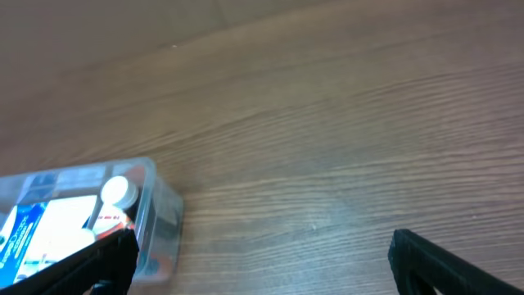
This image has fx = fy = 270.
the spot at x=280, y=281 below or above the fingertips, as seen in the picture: Below.
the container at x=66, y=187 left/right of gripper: Left.
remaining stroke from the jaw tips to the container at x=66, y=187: 24 centimetres.
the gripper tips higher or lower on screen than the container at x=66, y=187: Lower.
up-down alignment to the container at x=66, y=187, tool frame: 13 centimetres down.
